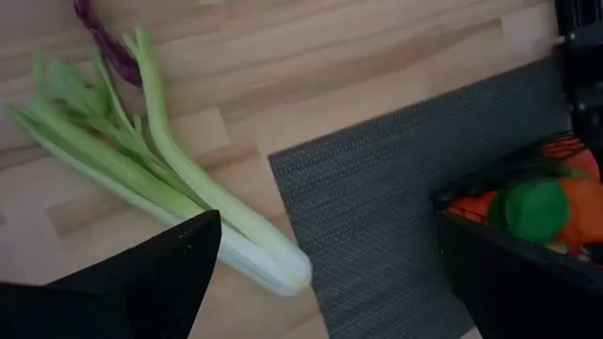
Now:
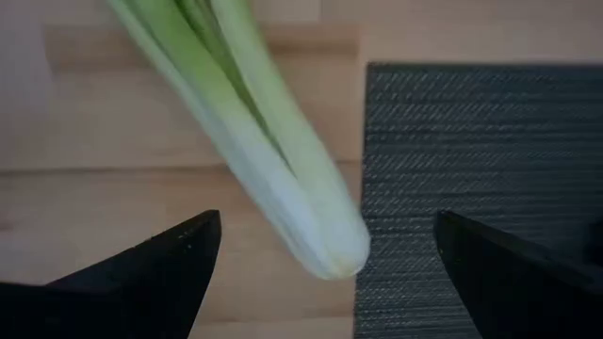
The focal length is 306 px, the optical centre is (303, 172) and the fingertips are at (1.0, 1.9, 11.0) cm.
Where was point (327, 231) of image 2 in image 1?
[281, 265]
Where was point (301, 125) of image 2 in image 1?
[240, 207]
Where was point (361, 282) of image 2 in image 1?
[316, 288]
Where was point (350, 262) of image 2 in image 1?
[303, 278]
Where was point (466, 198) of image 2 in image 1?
[357, 209]
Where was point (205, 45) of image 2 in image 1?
[169, 185]
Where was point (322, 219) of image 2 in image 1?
[275, 259]
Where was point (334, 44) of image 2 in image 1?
[243, 152]
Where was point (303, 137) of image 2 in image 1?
[245, 215]
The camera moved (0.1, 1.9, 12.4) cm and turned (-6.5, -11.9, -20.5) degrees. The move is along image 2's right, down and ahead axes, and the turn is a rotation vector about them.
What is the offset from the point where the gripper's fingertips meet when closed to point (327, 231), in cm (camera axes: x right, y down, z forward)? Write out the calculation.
Match in image 1: (281, 265)
Lens distortion: small
Without the rotation = (281, 265) rotated by (6.5, 11.9, 20.5) degrees = (319, 227)
Shift in x = 319 − 327 = -8 px, too small to triangulate
Depth ≈ 19.6 cm
Right of the camera = (x − centre x) × depth / focal length = (327 − 303) × 19.6 / 306 = 1.5 cm
Down from the camera = (y − centre y) × depth / focal length = (231 − 172) × 19.6 / 306 = 3.8 cm
From the fingertips = (right, down, depth) − fingertips = (1.5, 3.8, 19.6) − (1.0, 1.9, 11.0) = (0.5, 1.9, 8.6) cm
Between the fingers? no
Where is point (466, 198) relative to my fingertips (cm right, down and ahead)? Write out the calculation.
Match in image 1: (357, 209)
Lens distortion: small
Without the rotation = (357, 209) rotated by (6.5, 11.9, 20.5) degrees = (412, 205)
Shift in x = 412 − 466 = -54 px
Pixels from centre = 412 − 303 = 109 px
Depth = (focal length × move right − pixels from centre × move ahead) / shift = (306 × 0.1 − 109 × 12.4) / (-54) = (30.6 − 1351.6) / (-54) = -1321 / (-54) = 24.5 cm
Right of the camera = (x − centre x) × depth / focal length = (466 − 303) × 24.5 / 306 = 13.1 cm
Down from the camera = (y − centre y) × depth / focal length = (198 − 172) × 24.5 / 306 = 2.1 cm
From the fingertips = (right, down, depth) − fingertips = (13.1, 2.1, 24.5) − (1.0, 1.9, 11.0) = (12.1, 0.2, 13.5) cm
Between the fingers? no
